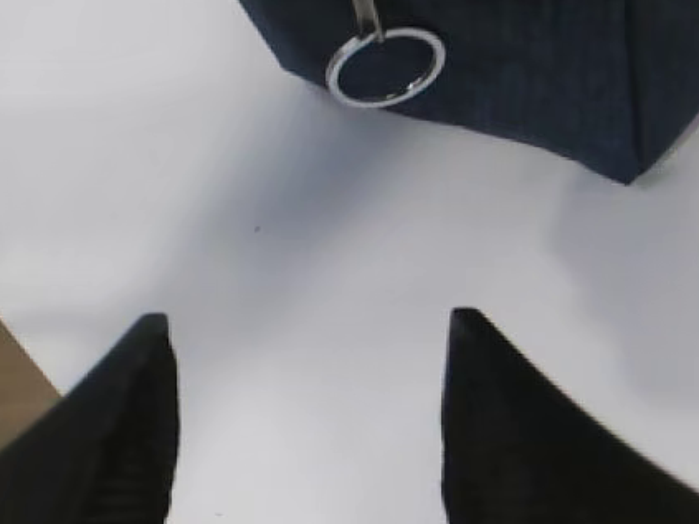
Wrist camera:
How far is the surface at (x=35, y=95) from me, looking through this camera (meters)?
0.329 meters
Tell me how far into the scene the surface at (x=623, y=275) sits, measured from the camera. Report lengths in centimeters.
24.2 centimeters
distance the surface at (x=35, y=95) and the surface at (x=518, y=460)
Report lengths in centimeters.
29.9 centimeters
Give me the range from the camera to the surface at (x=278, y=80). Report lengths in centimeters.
29.7 centimeters
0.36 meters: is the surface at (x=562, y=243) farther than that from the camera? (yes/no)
no
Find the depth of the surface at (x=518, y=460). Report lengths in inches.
3.3 inches
